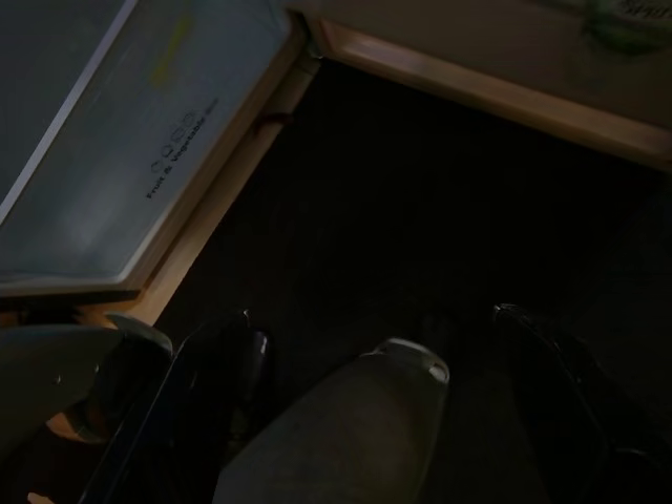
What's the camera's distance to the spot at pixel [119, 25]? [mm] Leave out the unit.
391
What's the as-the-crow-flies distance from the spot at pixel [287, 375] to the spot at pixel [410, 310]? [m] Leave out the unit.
0.213
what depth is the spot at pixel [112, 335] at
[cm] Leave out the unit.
33.9
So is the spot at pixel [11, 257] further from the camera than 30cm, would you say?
yes
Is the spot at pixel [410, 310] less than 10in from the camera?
no
